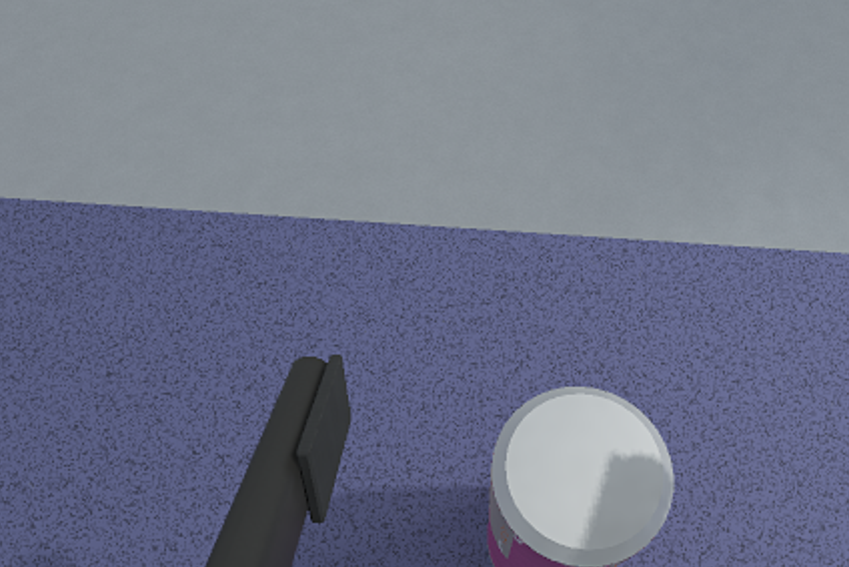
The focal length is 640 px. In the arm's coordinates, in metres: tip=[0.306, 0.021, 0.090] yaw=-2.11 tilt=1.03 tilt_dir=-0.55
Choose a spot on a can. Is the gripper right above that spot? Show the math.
Can: at (573, 491)
Where the gripper would land if lowered vertically: (572, 457)
Gap right in the image ~ 0.000 m
Gap up in the image ~ -0.009 m
Image right, in the arm's axes = (cos(yaw), sin(yaw)) = (cos(-2.11), sin(-2.11)) = (-0.513, -0.858)
Image up, in the arm's axes = (-sin(yaw), cos(yaw)) = (0.858, -0.513)
Move = gap right * image right + gap up * image up = 0.000 * (-0.513, -0.858) + (-0.009) * (0.858, -0.513) = (-0.008, 0.005) m
Goal = tip + move = (0.306, 0.021) + (-0.008, 0.005) = (0.298, 0.026) m
Length of the move = sqrt((-0.008)**2 + 0.005**2) = 0.009 m
Lined up (within 0.02 m)? 0.009 < 0.02, so yes
